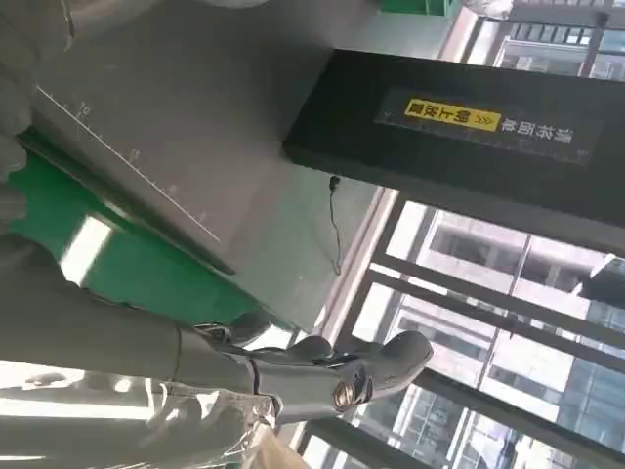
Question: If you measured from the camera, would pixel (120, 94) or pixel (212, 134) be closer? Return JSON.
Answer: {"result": "pixel (120, 94)"}

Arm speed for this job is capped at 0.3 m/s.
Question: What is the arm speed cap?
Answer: The arm speed is capped at 0.3 m/s.

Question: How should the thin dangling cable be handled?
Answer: Avoid snagging or pulling it.

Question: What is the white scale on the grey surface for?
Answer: It is normally used for measuring length.

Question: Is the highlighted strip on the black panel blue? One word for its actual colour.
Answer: Yellow

